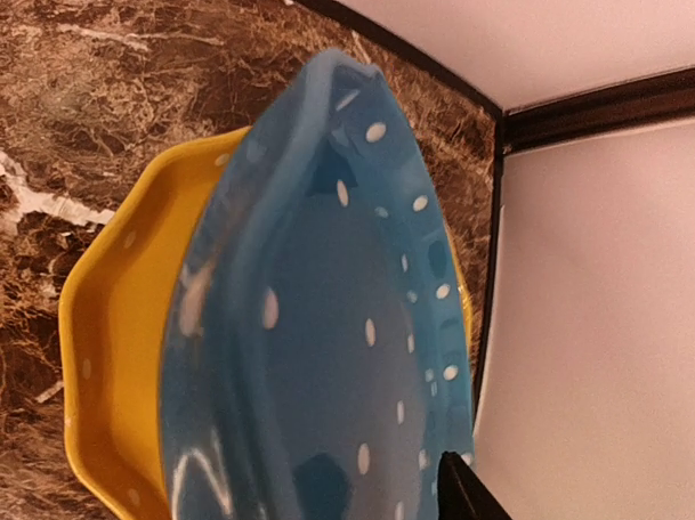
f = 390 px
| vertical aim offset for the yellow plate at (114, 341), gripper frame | up 2.1 cm |
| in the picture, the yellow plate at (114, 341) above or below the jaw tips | above |
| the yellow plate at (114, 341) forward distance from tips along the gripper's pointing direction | 2.5 cm |
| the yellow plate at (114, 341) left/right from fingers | left 7.7 cm |
